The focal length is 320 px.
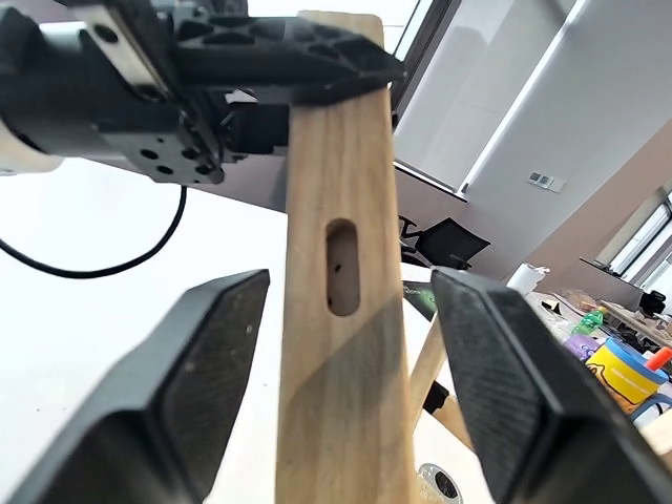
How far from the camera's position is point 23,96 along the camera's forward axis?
0.117 m

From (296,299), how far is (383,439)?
0.145 feet

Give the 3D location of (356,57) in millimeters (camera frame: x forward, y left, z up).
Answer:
(118, -5, 77)

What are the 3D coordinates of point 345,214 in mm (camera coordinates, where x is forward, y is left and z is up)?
(105, -1, 17)

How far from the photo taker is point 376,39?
0.428 ft

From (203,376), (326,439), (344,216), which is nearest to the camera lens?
(203,376)

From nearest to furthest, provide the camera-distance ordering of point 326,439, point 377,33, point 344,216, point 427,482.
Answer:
point 326,439 < point 344,216 < point 377,33 < point 427,482

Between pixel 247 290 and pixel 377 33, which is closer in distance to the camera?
pixel 247 290

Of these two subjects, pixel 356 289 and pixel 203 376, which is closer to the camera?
pixel 203 376

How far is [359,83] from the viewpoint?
11.6 cm

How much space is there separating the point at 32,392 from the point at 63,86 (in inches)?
10.33

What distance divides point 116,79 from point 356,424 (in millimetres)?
137

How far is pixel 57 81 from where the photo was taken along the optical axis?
11.3 cm

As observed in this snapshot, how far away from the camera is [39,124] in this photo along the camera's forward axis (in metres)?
0.123

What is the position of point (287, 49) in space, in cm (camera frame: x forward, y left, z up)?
(11.2, 1.9, 7.6)

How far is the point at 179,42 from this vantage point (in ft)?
0.367

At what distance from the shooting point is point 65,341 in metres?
0.302

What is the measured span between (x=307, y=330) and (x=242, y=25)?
0.378ft

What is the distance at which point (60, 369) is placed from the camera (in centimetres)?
27.9

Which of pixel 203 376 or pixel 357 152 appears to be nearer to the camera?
pixel 203 376

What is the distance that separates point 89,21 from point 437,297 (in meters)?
0.129

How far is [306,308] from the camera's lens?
9.3 centimetres
